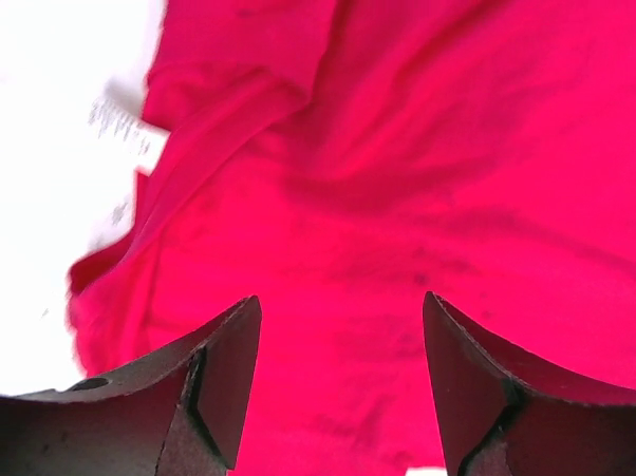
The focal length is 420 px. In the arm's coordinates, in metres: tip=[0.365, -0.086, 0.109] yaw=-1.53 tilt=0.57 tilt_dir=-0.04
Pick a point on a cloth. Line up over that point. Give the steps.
Cloth: at (367, 155)
Spot straight below the gripper: (332, 236)
Error right in the image ≈ 0.020 m
Error up in the image ≈ 0.045 m
Image right, in the arm's axes = (cos(yaw), sin(yaw)) = (cos(-1.53), sin(-1.53)) = (0.041, -0.999)
Image up, in the arm's axes = (-sin(yaw), cos(yaw)) = (0.999, 0.041)
Move = error right × image right + error up × image up = 0.020 × (0.041, -0.999) + 0.045 × (0.999, 0.041) = (0.046, -0.018) m
Target = tip + move = (0.365, -0.086) + (0.046, -0.018) = (0.411, -0.104) m
Distance to move = √(0.046² + (-0.018)²) = 0.049 m
Lined up to begin with (within 0.02 m)? 0.049 ≥ 0.02, so no
